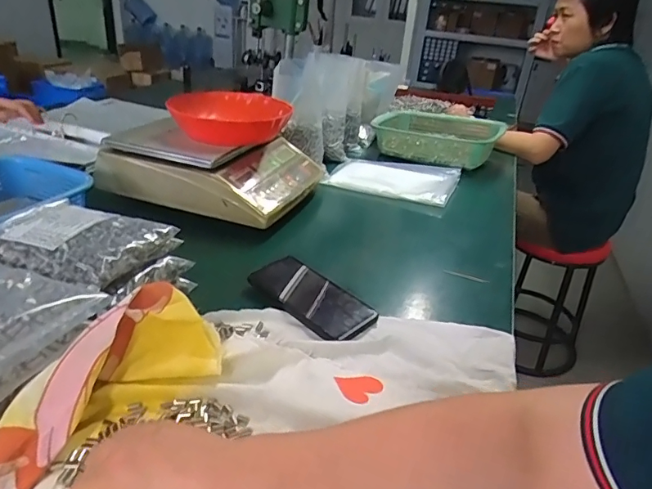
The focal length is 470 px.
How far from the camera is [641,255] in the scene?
1655 mm

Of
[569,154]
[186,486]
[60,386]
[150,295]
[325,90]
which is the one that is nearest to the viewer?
[186,486]

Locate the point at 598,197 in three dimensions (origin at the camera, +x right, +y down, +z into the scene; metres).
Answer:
(0.790, -0.136, 1.380)

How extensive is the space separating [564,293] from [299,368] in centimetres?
150.6

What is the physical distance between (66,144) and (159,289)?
72.3cm

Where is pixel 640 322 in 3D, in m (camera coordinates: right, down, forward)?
(1.213, 0.301, 1.835)

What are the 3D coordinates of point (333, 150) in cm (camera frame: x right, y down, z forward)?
(1.7, -21.4, 107.4)

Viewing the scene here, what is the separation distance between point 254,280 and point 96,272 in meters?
0.19

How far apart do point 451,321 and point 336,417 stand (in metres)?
0.21

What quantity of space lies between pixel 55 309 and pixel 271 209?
383 millimetres

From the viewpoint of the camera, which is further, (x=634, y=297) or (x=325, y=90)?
(x=634, y=297)

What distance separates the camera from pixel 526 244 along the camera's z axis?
4.715ft

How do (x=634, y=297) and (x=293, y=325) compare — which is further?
(x=634, y=297)

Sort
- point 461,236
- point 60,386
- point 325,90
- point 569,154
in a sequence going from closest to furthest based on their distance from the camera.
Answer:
point 60,386 < point 461,236 < point 325,90 < point 569,154

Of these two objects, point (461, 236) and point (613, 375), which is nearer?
point (461, 236)

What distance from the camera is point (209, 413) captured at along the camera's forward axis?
42.0 centimetres

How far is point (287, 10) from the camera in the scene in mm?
1483

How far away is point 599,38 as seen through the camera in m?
1.18

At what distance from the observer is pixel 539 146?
1188 millimetres

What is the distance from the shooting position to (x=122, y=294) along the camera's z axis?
1.586 ft

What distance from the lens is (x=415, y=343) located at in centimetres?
52.4

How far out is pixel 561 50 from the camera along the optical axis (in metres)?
1.30

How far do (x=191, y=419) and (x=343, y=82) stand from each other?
2.872 ft
